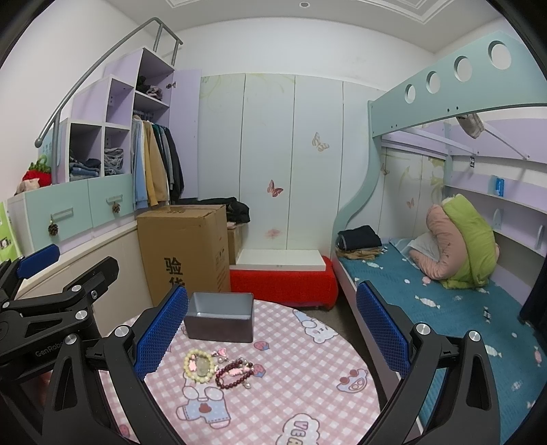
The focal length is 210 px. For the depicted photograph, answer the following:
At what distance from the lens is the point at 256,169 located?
1.61 meters

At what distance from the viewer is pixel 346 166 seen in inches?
61.74

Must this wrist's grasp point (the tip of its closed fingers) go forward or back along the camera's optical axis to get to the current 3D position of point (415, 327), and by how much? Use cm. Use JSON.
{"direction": "back", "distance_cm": 6.7}

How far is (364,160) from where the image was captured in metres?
1.54

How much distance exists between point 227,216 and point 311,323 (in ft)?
3.61

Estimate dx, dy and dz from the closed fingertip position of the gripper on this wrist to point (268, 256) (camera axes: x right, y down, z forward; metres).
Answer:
(-0.012, 0.185, 1.505)

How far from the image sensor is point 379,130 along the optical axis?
1.30m

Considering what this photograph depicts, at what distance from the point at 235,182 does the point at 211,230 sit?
73.1 centimetres

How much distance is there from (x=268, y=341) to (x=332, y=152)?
4.935 ft

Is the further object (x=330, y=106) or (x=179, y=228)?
(x=330, y=106)

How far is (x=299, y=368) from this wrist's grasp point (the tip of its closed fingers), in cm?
30.3

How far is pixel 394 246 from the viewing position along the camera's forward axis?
163.5 cm

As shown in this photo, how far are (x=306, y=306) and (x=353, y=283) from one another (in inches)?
21.18

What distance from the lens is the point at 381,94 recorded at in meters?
1.37

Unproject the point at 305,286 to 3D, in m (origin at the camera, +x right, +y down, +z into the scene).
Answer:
(0.252, 0.416, 1.452)

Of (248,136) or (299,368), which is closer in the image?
(299,368)

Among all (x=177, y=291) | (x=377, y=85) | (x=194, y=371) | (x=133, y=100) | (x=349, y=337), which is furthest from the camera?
(x=377, y=85)

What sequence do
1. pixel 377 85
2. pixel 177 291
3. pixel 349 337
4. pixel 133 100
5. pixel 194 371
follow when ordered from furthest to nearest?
pixel 377 85
pixel 349 337
pixel 133 100
pixel 194 371
pixel 177 291

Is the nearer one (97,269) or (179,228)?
(97,269)

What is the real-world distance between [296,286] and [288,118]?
1.27 meters

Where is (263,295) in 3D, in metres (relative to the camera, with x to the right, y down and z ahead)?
(-0.047, 0.486, 1.481)

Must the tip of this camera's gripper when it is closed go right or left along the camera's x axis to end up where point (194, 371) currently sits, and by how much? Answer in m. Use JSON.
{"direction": "left", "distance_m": 0.139}

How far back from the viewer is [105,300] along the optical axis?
2.410ft

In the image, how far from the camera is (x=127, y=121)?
96.6cm

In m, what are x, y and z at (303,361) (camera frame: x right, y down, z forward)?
(0.064, 0.255, 0.342)

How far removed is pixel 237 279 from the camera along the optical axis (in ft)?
4.74

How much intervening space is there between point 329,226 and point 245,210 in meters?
0.69
